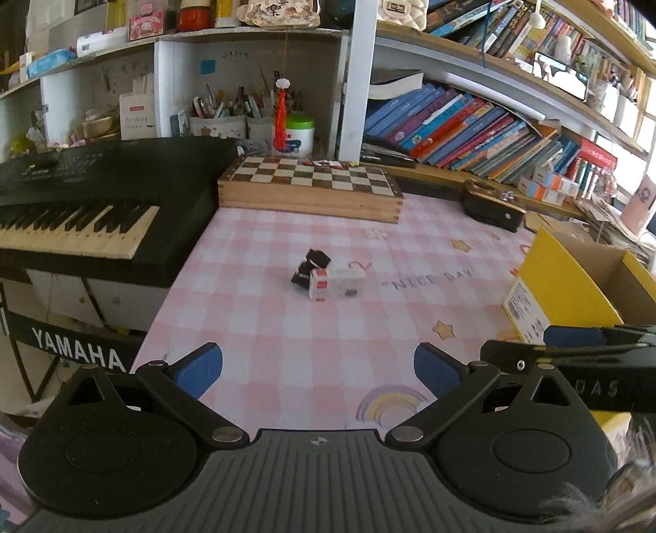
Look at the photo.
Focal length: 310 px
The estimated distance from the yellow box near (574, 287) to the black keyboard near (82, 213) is 662 mm.
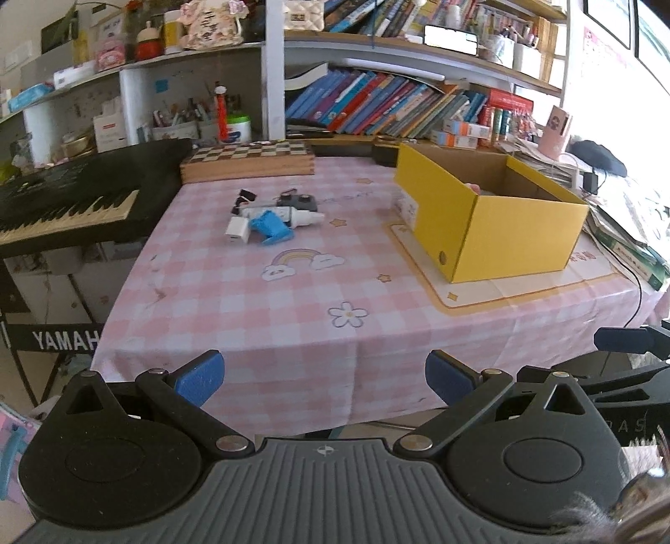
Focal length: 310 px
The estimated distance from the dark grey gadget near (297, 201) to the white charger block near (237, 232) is 103 mm.
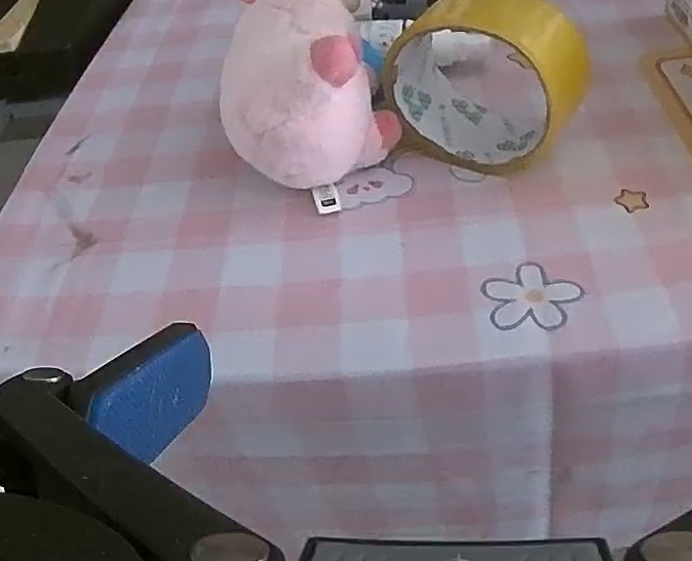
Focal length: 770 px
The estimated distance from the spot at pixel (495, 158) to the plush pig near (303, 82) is 103 mm.
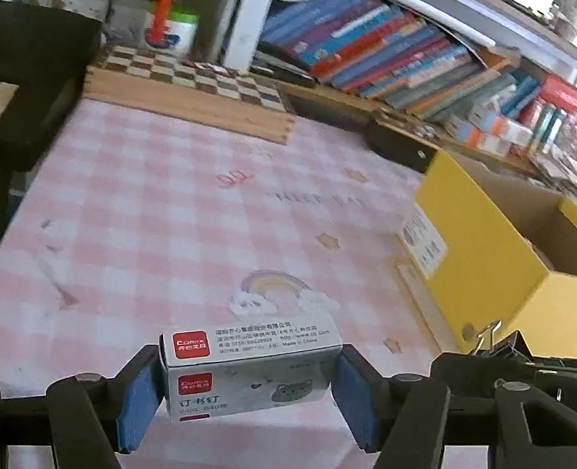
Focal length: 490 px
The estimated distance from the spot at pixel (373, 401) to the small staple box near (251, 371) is 40 mm.
